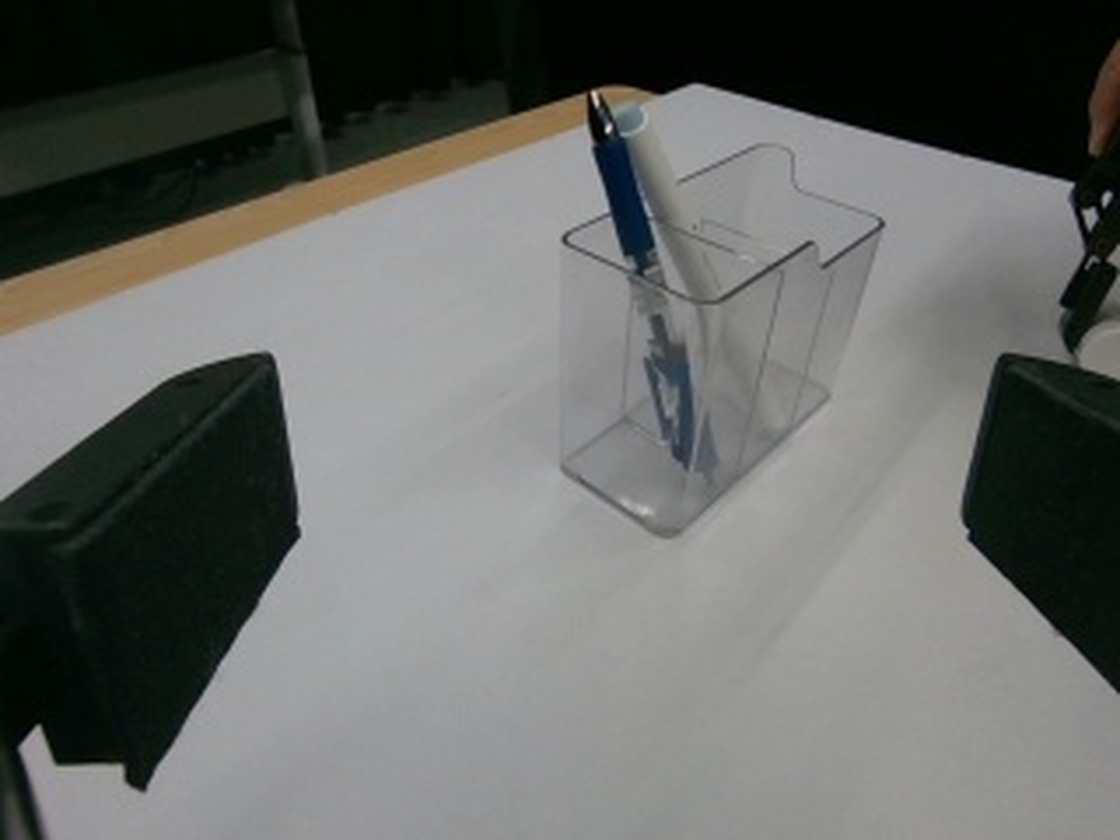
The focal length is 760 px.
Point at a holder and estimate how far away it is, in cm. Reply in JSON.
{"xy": [743, 330], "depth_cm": 24.0}
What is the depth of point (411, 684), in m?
0.24
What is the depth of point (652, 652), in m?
0.25
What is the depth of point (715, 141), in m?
0.59
